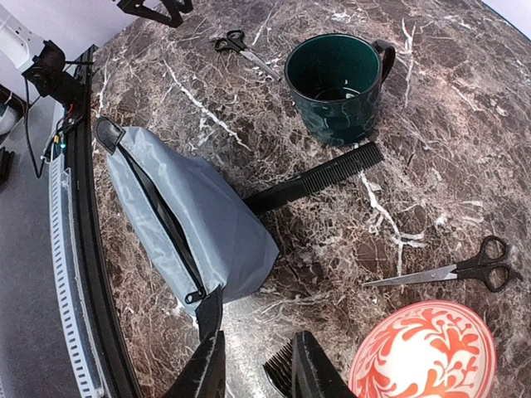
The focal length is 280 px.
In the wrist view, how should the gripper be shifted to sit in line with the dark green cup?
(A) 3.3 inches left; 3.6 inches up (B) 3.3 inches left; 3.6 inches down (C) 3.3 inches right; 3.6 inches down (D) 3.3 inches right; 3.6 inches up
(D)
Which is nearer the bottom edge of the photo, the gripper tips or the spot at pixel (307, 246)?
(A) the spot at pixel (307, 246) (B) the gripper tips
(B)
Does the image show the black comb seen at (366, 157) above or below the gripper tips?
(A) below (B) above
(B)
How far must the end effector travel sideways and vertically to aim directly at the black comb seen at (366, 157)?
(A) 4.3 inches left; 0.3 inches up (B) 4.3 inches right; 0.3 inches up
(B)
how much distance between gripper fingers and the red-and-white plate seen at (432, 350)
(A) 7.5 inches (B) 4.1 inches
(A)
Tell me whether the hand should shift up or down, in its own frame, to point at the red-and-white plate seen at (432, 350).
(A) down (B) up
(A)
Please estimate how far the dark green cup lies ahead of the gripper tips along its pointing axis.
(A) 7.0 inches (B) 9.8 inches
(B)
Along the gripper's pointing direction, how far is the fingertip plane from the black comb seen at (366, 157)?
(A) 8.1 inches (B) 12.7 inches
(A)
